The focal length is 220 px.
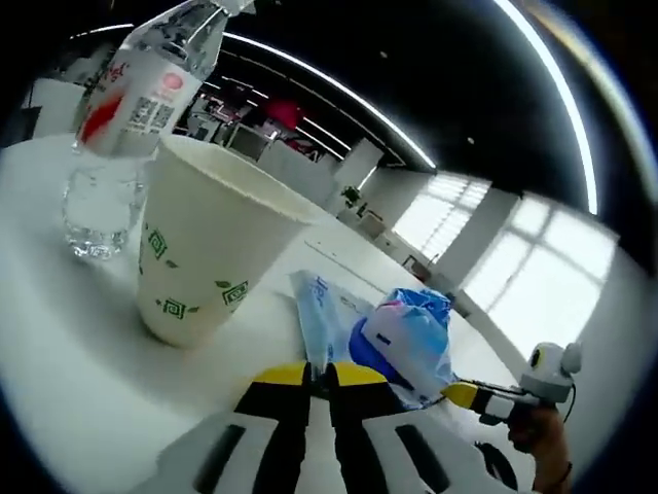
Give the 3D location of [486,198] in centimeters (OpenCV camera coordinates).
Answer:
(259.9, -99.4, 270.1)

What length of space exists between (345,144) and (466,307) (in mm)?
4441

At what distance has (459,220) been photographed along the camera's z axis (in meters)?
3.052

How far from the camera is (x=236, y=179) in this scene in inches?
3.94

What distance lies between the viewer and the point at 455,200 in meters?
3.295

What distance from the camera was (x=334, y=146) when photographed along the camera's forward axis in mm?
4781

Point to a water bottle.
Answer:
[124,113]

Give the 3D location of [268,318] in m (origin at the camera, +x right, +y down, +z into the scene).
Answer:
(-0.043, 0.044, 0.156)

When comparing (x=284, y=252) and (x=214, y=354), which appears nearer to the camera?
(x=214, y=354)

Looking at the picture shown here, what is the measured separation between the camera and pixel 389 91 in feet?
8.979

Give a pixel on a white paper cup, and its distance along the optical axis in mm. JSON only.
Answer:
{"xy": [205, 258], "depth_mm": 61}

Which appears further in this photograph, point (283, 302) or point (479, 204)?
point (479, 204)

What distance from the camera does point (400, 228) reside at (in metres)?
4.235

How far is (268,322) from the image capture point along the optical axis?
0.152m

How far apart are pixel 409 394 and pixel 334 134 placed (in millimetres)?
5407

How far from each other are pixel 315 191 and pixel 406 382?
1159 millimetres

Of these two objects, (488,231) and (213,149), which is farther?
(488,231)

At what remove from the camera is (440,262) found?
3020mm

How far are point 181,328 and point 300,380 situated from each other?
5.8 centimetres
